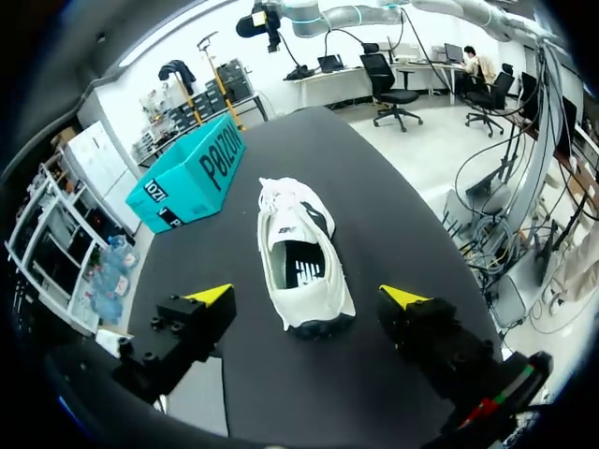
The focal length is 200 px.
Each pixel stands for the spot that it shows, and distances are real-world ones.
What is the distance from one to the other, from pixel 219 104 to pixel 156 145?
1.30 m

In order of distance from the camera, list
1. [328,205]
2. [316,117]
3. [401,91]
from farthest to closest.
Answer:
[401,91] > [316,117] > [328,205]

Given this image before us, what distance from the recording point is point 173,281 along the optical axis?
345 millimetres

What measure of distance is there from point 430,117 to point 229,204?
284.2 cm

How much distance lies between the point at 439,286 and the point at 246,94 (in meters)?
2.92

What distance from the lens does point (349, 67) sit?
7.075ft

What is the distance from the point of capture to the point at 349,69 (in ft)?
6.73

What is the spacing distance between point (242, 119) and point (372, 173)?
3.00 metres

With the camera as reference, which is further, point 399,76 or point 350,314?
point 399,76

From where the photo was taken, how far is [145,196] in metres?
0.39

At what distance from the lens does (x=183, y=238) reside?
17.22 inches

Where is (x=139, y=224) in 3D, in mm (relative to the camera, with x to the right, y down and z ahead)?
(-2460, 74, 2205)

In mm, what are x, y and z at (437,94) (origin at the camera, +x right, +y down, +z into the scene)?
(2607, -2459, 2581)

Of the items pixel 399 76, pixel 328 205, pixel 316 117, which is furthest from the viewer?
pixel 399 76

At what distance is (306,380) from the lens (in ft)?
0.59

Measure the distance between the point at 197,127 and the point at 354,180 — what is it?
287.3 centimetres

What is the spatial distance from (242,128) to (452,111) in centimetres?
315.3

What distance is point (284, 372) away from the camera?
0.19 metres

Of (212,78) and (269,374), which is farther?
(212,78)

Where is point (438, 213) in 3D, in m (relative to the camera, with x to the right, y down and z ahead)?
(0.890, -0.042, 1.086)

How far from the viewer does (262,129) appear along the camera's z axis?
2.720 ft

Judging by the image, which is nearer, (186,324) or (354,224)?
(186,324)

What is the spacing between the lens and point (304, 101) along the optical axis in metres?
2.67
